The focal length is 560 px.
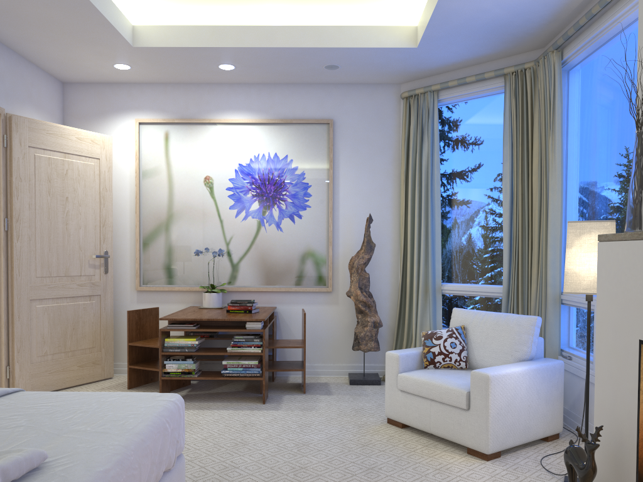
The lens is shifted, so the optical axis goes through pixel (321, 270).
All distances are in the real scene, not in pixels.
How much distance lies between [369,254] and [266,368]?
4.18 feet

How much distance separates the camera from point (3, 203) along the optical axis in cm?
387

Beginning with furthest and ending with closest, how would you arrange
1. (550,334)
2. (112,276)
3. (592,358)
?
(112,276) → (550,334) → (592,358)

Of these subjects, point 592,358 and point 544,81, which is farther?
point 544,81

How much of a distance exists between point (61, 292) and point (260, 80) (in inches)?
91.5

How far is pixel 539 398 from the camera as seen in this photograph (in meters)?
3.05

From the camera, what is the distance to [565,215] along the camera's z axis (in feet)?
12.1

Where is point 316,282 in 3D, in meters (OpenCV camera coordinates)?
(-0.05, 0.10, 4.76)

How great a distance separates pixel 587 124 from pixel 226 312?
9.10 feet

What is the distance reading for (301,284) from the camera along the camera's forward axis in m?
4.77

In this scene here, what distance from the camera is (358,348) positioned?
14.8ft

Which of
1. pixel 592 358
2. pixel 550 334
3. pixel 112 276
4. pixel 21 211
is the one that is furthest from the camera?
pixel 112 276

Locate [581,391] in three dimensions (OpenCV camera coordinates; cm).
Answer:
(153, 72, 329)

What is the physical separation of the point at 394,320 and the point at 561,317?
1505 millimetres

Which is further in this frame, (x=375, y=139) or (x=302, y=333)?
(x=375, y=139)

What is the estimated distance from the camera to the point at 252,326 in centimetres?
389

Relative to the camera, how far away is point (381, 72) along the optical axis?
442cm

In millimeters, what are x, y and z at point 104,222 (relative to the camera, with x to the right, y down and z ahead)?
(-1776, -396, 4552)

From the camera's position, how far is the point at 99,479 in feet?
4.54

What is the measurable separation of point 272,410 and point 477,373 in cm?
149

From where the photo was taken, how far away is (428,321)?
4.52 metres

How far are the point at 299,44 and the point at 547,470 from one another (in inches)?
121

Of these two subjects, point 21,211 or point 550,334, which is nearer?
point 550,334
